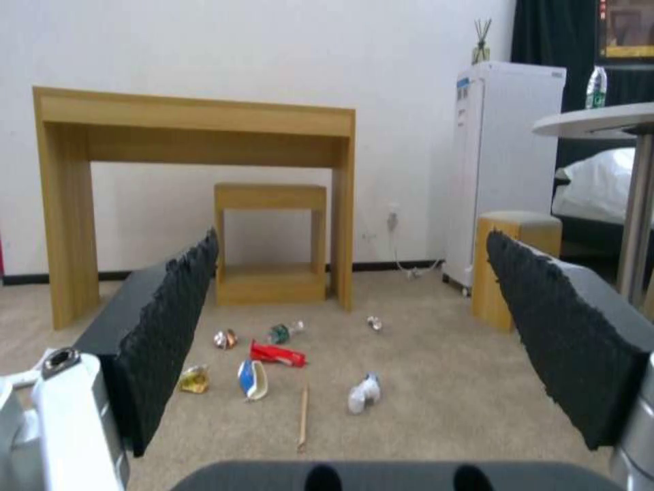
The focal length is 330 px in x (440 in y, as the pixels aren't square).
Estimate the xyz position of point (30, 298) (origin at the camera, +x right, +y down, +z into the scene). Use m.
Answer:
(-1.560, 0.204, 1.689)

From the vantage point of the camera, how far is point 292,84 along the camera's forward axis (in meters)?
2.09

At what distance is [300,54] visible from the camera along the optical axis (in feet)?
6.82

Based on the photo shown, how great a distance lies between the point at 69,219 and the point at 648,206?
2.36 metres

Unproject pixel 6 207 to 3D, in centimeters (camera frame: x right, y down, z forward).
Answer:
(-180.3, -16.3, 181.0)

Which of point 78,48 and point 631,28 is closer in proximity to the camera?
point 631,28

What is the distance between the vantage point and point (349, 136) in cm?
157.9

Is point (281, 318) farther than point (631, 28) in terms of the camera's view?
Yes

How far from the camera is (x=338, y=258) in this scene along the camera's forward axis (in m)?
1.78

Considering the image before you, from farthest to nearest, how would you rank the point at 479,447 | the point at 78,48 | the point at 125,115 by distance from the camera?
the point at 78,48 → the point at 125,115 → the point at 479,447

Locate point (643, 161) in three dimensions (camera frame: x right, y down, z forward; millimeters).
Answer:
(1152, -233, 1175)

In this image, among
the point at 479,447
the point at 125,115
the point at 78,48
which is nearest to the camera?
the point at 479,447

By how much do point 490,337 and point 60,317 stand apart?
189.3cm

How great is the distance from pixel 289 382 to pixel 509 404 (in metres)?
0.72

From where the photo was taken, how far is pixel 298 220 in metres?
2.15

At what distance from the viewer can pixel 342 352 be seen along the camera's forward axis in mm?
1298

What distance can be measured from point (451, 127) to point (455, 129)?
1.336 feet

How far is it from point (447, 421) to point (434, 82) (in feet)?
6.15

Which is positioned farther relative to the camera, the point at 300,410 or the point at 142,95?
the point at 142,95

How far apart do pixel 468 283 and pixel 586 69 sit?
6.034ft

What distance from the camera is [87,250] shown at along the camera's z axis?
5.329ft

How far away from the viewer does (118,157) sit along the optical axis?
166.7cm

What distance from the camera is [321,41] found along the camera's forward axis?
6.875ft
